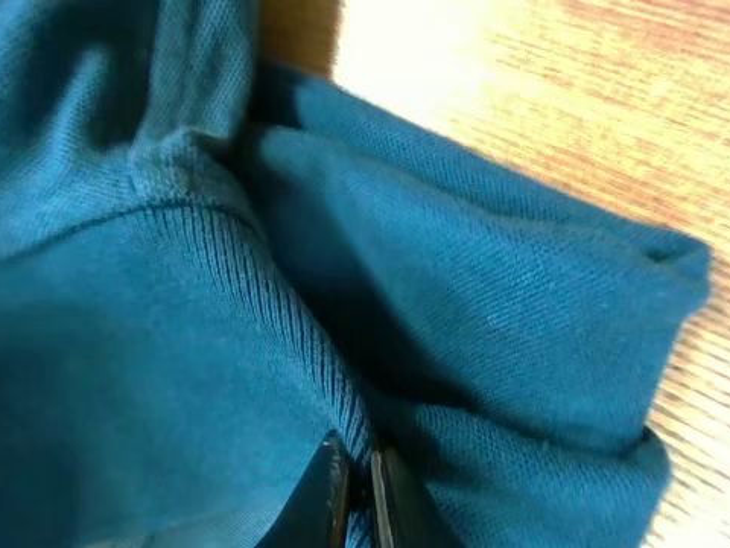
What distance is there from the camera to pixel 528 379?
100 mm

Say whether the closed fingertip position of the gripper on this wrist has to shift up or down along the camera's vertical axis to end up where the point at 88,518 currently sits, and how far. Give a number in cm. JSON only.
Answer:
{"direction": "down", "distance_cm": 3.0}

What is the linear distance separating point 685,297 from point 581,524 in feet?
0.160

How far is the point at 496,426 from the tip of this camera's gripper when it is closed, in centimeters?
2.8

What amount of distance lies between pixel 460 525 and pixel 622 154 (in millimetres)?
86

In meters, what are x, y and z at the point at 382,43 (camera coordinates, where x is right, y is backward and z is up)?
(0.004, -0.119, 0.056)

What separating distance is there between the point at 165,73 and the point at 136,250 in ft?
0.140

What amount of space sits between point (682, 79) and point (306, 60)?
86 mm

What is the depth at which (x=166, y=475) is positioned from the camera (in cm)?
12.4

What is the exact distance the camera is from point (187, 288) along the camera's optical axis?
108 mm

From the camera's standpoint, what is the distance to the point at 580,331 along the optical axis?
0.094 meters

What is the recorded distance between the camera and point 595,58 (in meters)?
0.103

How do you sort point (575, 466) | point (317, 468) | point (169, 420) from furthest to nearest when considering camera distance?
1. point (169, 420)
2. point (575, 466)
3. point (317, 468)

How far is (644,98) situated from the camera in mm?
100

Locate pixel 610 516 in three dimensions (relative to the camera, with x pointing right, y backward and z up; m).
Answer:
(0.048, -0.095, -0.047)

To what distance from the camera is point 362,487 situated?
0.279 feet

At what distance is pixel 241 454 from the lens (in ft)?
0.380

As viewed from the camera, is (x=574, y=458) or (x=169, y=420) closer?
(x=574, y=458)

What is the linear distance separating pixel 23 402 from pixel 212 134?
8.9 centimetres

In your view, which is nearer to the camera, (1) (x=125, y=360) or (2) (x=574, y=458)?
(2) (x=574, y=458)

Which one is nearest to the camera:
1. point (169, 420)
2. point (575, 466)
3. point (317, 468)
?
point (317, 468)

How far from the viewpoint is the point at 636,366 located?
9.4cm

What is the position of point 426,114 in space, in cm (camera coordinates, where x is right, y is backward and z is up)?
(1.5, -11.7, 3.8)

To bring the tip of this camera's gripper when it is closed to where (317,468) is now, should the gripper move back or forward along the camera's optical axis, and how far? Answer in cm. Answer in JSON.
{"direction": "back", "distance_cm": 2.0}

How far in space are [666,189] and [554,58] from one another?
1.44 inches

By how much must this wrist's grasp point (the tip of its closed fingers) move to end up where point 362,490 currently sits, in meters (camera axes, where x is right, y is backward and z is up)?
(-0.001, 0.010, -0.003)
